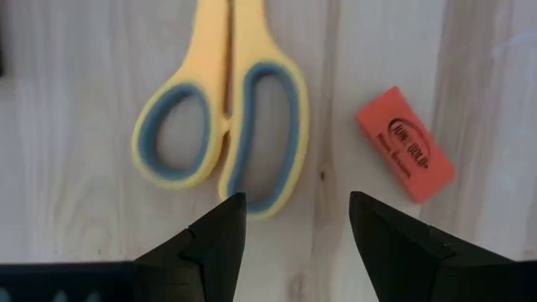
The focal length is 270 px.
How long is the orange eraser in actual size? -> Roughly 4.7 centimeters.
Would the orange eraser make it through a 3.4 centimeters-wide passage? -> Yes.
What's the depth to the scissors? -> Roughly 10.9 centimeters.
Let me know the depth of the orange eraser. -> Roughly 11.1 centimeters.
